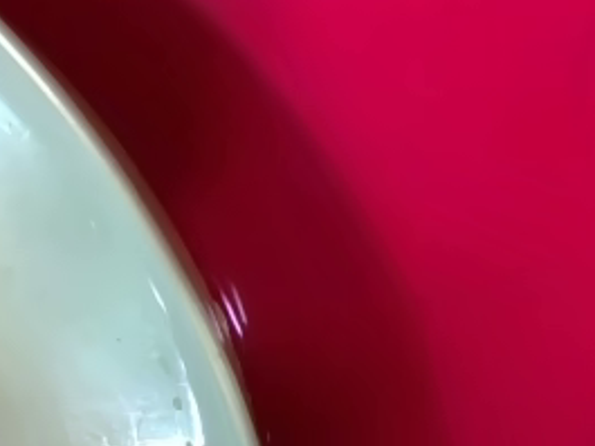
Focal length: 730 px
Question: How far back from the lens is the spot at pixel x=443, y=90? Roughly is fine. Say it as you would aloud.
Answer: Eight centimetres

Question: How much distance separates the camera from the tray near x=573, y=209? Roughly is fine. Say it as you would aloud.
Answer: Eight centimetres

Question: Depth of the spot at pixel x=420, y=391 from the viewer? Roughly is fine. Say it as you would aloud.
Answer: Nine centimetres

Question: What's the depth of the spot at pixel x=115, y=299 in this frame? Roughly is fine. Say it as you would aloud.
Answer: Ten centimetres

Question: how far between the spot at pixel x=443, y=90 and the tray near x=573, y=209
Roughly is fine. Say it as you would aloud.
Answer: Two centimetres

